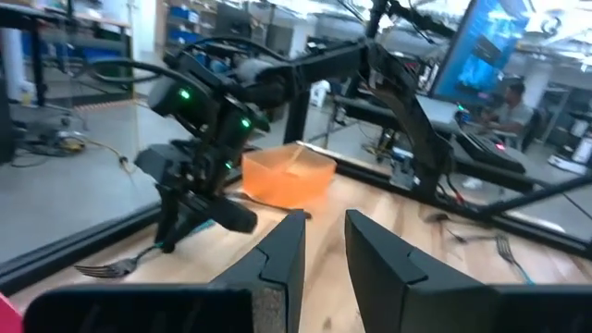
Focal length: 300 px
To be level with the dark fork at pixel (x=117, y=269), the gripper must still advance 18cm.
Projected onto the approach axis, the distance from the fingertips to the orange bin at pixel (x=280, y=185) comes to 41cm.
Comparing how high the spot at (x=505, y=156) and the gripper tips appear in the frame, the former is higher.
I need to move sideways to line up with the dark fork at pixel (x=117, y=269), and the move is 21cm left.
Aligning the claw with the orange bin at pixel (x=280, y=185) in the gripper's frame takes 4cm left and 16cm down.
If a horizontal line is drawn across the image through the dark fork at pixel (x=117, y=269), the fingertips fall above it.
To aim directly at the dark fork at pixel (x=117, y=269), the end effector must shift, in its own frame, down.
